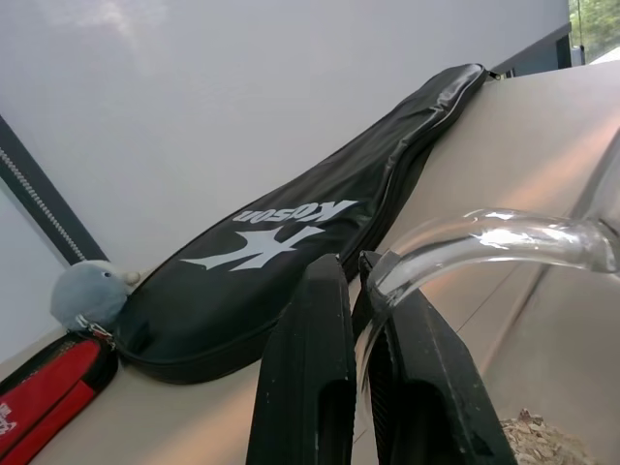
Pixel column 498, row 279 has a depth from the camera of 9.2 in.
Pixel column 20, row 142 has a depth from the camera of 22.1 in.
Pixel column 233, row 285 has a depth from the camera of 12.0 in.
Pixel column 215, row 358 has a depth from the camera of 9.9 in.
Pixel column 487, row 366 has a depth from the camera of 7.1 in.
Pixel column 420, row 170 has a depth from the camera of 16.6 in.
